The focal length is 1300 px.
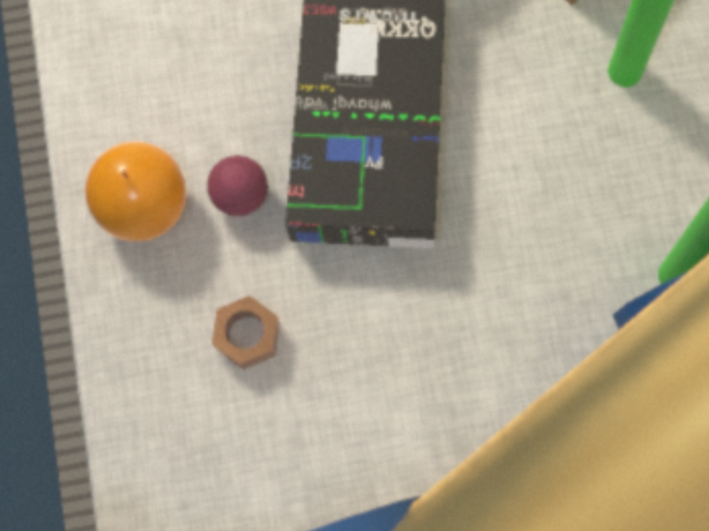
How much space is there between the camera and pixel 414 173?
81.6 cm

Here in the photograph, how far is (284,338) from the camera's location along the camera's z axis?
32.71 inches

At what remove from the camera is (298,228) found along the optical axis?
0.816m

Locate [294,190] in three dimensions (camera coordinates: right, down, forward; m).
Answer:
(-0.038, -0.047, 0.816)

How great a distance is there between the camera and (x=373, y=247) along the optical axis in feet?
2.770

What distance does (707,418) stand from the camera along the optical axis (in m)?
0.381

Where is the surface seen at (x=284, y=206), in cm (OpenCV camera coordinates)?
(-4.6, -3.9, 85.4)

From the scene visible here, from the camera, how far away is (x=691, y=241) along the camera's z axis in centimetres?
73.7

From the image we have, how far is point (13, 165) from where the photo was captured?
170.0 centimetres

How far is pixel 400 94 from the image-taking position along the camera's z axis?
830 millimetres

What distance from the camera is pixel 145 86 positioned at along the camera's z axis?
0.880 m
